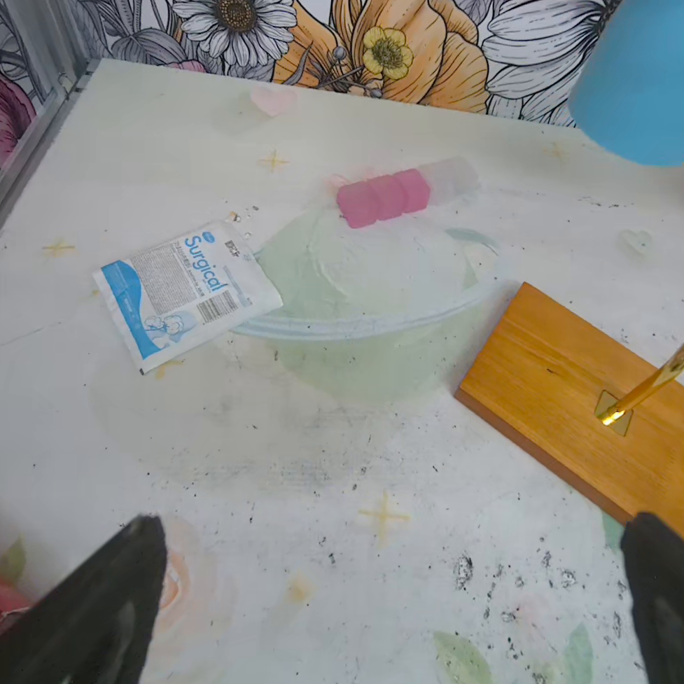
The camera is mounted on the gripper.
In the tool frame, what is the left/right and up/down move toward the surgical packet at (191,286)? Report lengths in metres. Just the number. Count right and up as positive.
[-0.163, -0.086]
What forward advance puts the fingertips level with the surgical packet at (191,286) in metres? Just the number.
0.268
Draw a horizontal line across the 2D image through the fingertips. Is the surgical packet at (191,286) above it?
yes
